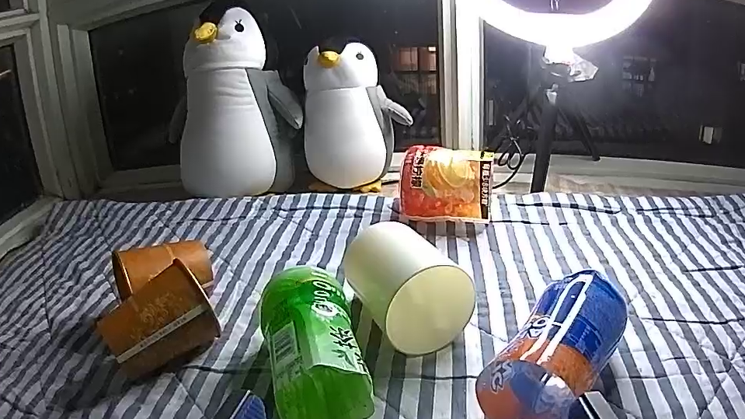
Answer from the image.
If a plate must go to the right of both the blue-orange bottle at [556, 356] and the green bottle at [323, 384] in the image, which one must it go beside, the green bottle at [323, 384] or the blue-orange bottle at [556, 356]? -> the blue-orange bottle
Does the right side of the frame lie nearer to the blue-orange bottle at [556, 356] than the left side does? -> yes
